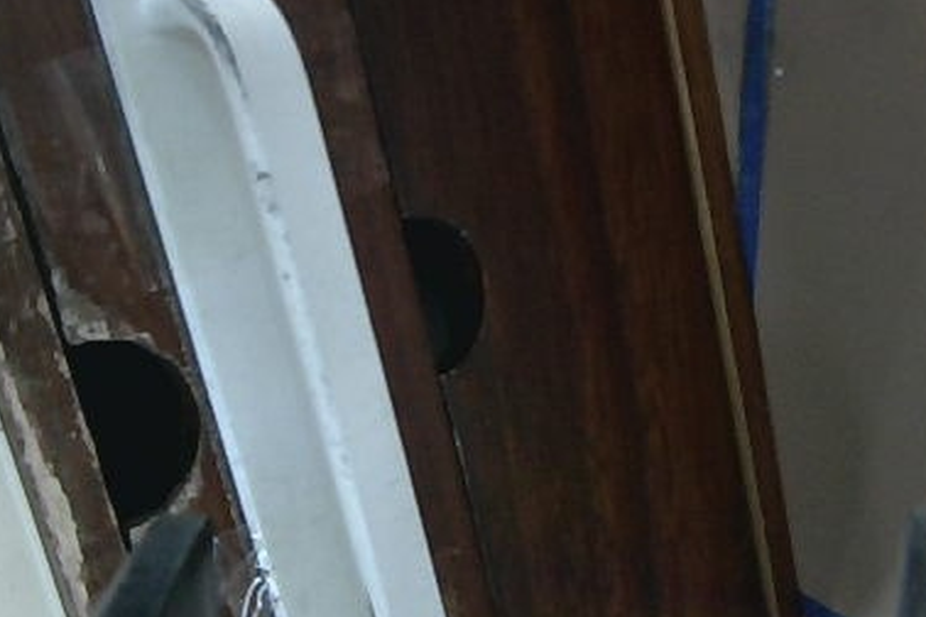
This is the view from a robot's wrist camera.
Operator: What is the two-direction offset between the gripper axis and the long white bar handle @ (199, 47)?
Robot: 62 mm left, then 63 mm up
Operator: How far should the end effector advance along its axis to be level with the long white bar handle?
Robot: approx. 62 mm
